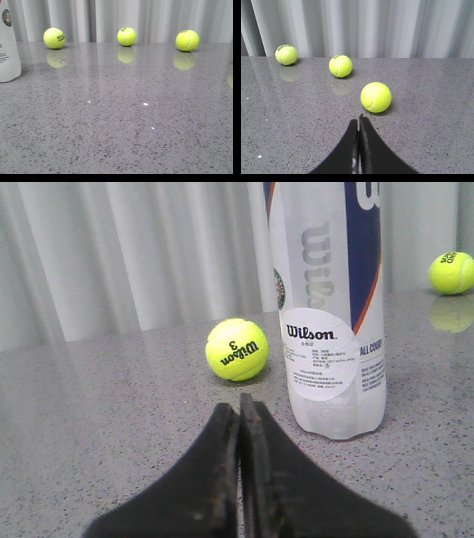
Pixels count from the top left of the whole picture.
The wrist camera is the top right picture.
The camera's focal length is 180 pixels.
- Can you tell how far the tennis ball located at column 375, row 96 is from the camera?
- The tennis ball located at column 375, row 96 sits about 36 cm away.
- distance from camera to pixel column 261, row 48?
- Estimated at 68 cm.
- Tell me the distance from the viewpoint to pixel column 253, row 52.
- Looks like 67 cm.
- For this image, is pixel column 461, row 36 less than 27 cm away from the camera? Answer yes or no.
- No
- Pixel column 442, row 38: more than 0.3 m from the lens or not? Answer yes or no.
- Yes
